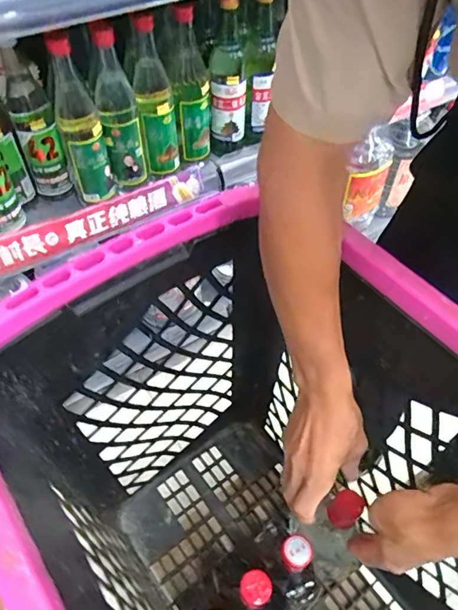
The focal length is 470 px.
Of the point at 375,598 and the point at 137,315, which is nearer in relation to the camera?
the point at 137,315

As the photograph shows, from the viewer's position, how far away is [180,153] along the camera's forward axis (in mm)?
812

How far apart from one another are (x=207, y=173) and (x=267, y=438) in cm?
48.1

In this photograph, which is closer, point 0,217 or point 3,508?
point 3,508

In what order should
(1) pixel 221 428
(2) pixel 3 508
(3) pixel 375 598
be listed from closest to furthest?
(2) pixel 3 508 < (3) pixel 375 598 < (1) pixel 221 428

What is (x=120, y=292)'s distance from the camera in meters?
0.451

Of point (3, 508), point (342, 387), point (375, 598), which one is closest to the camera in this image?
point (3, 508)

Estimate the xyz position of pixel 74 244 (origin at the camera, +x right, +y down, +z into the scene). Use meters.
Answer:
(-0.257, -0.101, 0.784)

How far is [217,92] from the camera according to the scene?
79.4 cm

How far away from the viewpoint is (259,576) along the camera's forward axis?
1.488 feet

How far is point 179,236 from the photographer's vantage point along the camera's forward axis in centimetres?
45.4

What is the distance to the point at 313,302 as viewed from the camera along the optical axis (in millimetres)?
410

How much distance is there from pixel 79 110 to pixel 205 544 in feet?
2.213

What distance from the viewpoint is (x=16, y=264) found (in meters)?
0.755

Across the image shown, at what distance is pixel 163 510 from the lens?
2.323 feet

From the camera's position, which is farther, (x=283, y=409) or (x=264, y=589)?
(x=283, y=409)

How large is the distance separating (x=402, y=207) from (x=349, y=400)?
26.8 cm

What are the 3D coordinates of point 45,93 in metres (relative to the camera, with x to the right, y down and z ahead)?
(-0.284, -0.328, 0.732)

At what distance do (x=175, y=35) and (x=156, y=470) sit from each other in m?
0.667

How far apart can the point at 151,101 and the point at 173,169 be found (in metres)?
0.114

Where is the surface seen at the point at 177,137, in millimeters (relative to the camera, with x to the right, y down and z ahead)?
(-86, -282, 790)

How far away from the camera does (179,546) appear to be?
69.7 cm

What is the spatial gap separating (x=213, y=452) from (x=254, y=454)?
0.069m
